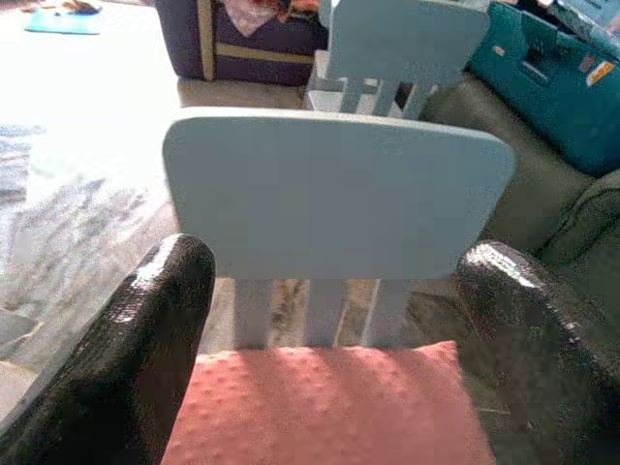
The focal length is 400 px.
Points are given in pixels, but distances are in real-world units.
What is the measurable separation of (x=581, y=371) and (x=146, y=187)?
1274 millimetres

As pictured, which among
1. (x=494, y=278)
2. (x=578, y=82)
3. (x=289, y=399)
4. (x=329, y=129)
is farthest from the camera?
(x=578, y=82)

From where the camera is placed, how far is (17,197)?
1091 millimetres

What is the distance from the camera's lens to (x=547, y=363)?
0.070 meters

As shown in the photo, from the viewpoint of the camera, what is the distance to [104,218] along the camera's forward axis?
108.0 cm

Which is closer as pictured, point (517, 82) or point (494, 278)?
point (494, 278)

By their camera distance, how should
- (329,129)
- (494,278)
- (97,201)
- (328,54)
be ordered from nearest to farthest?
(494,278), (329,129), (328,54), (97,201)

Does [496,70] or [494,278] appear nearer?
[494,278]

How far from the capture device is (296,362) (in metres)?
0.469

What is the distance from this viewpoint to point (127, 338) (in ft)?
0.203

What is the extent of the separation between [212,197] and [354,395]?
26.9 cm

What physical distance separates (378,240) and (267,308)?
0.519ft

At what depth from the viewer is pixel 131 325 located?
2.52 inches

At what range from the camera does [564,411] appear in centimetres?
6.6

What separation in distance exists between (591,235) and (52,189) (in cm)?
132.6

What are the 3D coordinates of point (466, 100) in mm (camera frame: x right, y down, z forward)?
(405, -340, 1033)

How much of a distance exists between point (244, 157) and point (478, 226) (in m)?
0.278

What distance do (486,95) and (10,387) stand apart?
48.70 inches

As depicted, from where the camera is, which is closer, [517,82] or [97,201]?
[517,82]

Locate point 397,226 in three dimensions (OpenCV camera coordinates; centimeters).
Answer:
(9.3, -0.3, 43.2)

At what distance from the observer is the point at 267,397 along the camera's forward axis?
0.428 metres

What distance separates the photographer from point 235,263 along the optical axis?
16.74 inches

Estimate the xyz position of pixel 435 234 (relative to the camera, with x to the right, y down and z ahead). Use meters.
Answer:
(0.140, 0.007, 0.448)
